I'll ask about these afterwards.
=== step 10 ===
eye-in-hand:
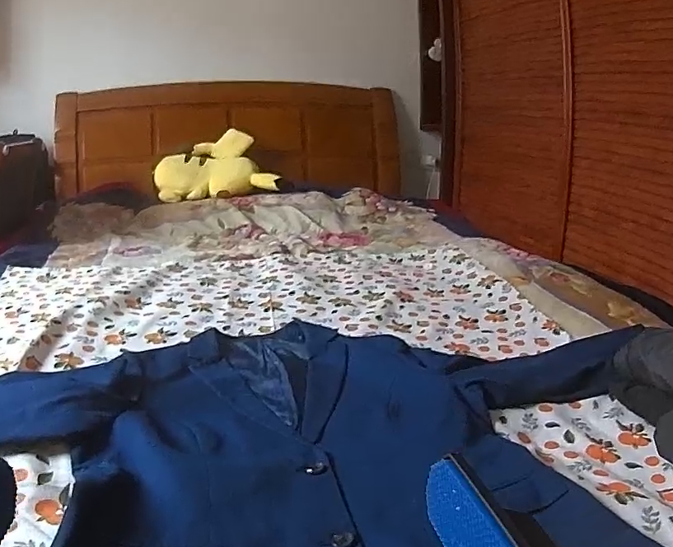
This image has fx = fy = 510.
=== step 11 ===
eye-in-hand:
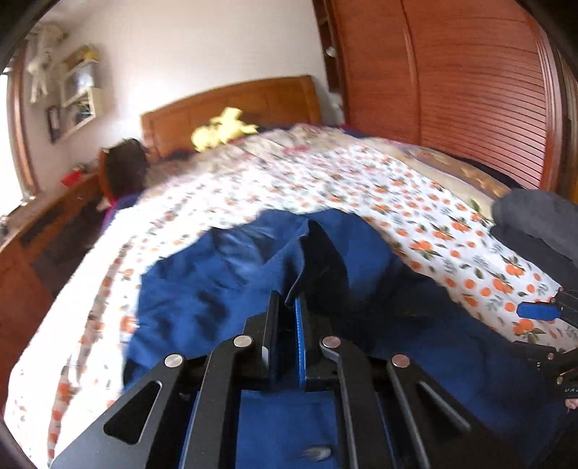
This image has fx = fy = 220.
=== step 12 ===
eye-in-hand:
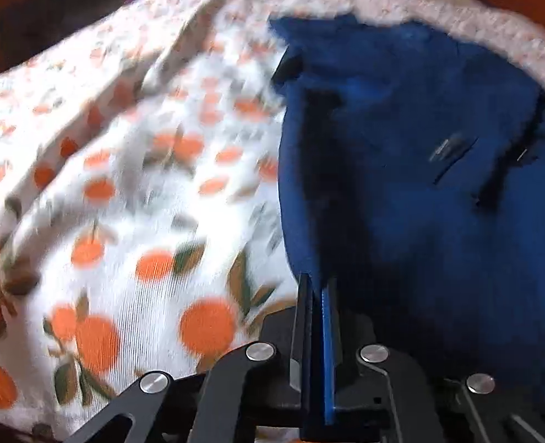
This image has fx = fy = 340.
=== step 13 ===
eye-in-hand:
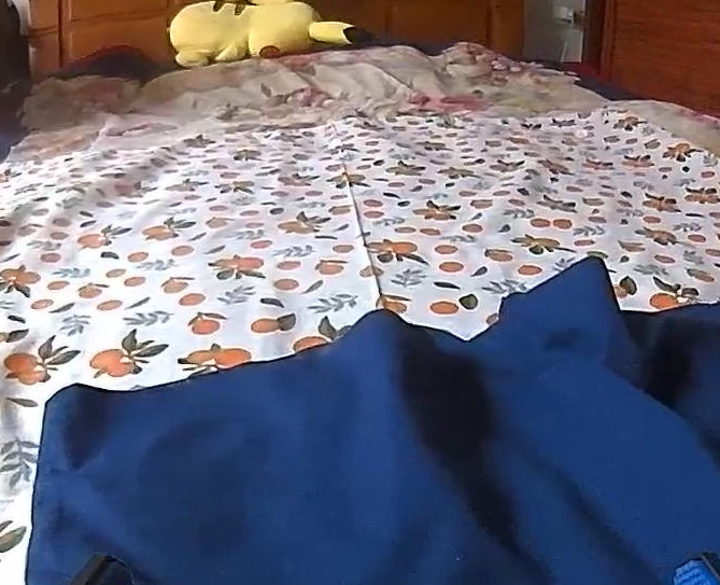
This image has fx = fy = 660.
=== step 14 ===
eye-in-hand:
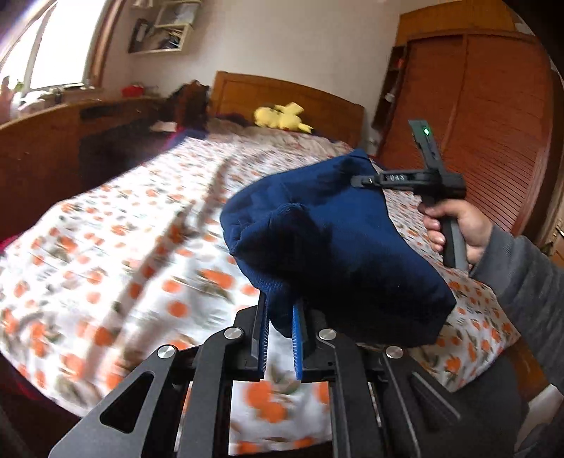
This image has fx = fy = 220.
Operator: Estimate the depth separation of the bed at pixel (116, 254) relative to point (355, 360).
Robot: 187 mm
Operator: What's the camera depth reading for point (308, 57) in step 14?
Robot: 1556 mm
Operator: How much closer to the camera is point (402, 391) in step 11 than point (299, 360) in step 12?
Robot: 28 mm
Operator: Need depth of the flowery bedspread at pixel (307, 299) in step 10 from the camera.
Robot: 1028 mm
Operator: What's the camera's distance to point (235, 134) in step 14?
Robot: 1388 mm
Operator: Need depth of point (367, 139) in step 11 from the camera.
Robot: 910 mm
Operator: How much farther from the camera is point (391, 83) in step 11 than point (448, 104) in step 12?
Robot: 591 mm
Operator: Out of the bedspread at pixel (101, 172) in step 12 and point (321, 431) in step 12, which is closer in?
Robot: point (321, 431) in step 12
